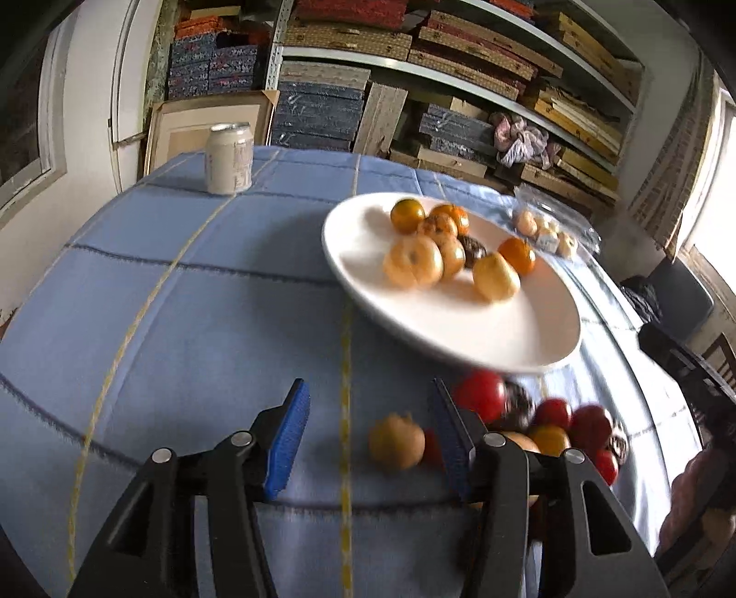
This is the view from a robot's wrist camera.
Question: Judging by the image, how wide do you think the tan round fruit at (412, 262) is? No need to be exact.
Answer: 5 cm

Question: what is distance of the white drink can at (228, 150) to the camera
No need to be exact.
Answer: 26 cm

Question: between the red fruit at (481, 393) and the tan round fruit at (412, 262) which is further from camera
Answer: the tan round fruit

